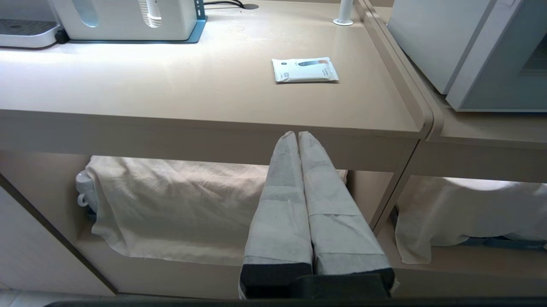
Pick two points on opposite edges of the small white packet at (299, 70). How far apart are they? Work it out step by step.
Actual size: about 12.1 cm
Edges: (274, 71), (334, 69)
Size in the image = sqrt((334 - 274)^2 + (71 - 69)^2) = 60 px
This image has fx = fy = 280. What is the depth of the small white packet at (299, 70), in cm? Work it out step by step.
Depth = focal length * actual size / size in the image = 280 * 12.1 / 60 = 56.5 cm
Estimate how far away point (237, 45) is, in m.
0.66
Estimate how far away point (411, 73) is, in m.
0.52
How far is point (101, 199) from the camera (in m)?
0.79
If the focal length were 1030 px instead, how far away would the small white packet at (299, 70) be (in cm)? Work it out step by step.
Depth = focal length * actual size / size in the image = 1030 * 12.1 / 60 = 207.7 cm
